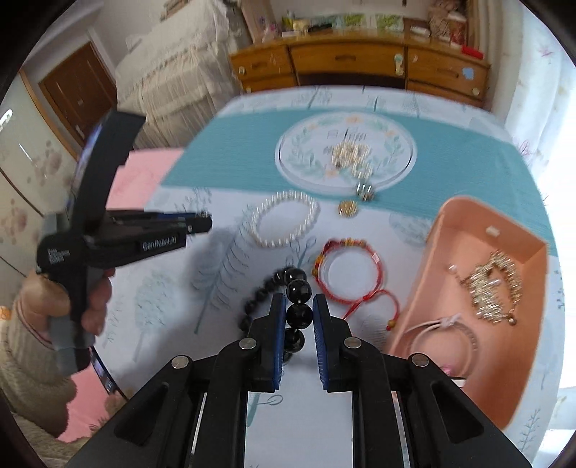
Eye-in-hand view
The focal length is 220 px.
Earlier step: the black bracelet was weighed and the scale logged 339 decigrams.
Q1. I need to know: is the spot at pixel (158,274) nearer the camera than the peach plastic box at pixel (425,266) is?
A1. No.

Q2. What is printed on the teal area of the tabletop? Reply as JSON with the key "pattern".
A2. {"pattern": "a pale circle with birds"}

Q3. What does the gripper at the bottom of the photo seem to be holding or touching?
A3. a black beaded bracelet

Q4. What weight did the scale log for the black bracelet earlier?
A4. 339 decigrams

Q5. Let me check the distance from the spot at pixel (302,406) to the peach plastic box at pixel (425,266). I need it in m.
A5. 0.148

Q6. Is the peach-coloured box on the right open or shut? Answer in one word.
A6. open

